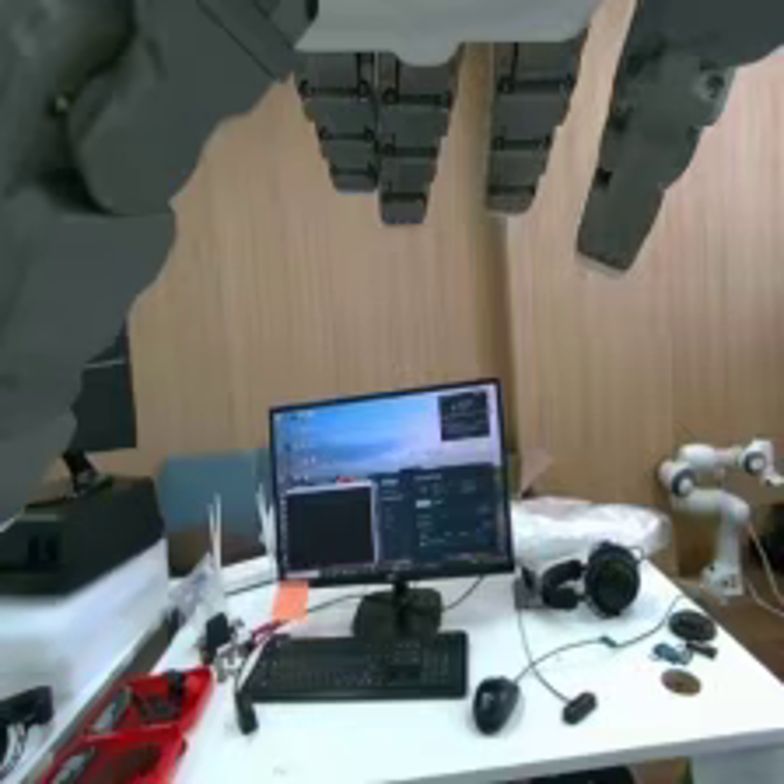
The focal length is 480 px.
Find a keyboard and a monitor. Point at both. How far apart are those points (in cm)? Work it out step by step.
Keyboard: pixel (288, 666), depth ≈ 97.0 cm
Monitor: pixel (397, 488), depth ≈ 108.1 cm
Difference across the image ≈ 33.9 cm
Depth difference = 108.1 - 97.0 = 11.1 cm
Straight-line distance = √(difference across the image² + depth difference²) = √(33.9² + 11.1²) = 35.7 cm
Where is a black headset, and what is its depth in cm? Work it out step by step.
Location: (610, 572)
Edges: (540, 579), (638, 579)
Apparent span = 638 - 540 = 98 px
Actual span ≈ 20.0 cm
Distance from the camera = focal length × actual span / apparent span = 480 × 20.0 / 98 = 98.0 cm
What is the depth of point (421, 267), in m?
2.78
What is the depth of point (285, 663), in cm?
97.6
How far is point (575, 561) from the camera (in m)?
1.11
